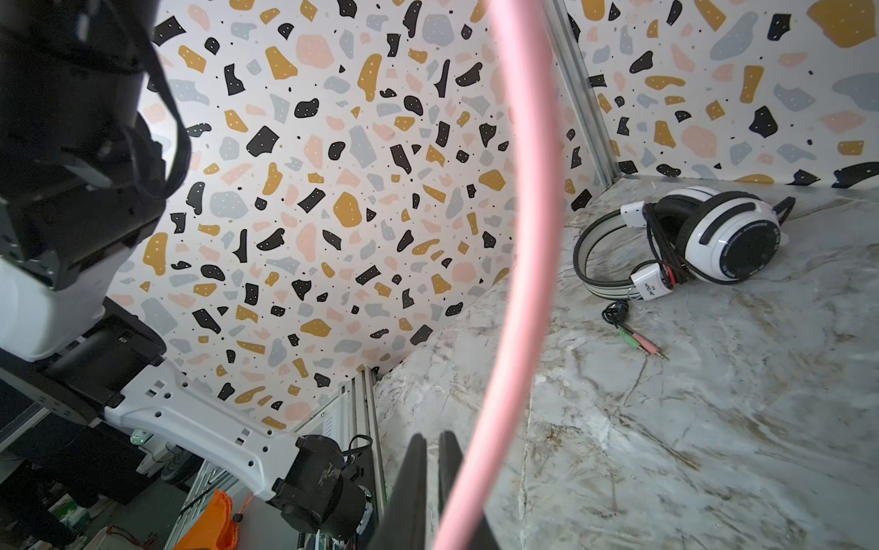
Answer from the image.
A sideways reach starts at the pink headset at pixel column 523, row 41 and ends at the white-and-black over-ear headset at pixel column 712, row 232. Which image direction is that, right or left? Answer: right
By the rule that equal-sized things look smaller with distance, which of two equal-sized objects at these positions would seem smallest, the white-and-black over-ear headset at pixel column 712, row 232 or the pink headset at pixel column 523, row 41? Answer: the white-and-black over-ear headset
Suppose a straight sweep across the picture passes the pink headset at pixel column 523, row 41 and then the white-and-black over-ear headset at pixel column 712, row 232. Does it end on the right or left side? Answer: right
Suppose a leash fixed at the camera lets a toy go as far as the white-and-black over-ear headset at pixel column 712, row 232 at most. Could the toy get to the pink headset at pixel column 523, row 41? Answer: yes
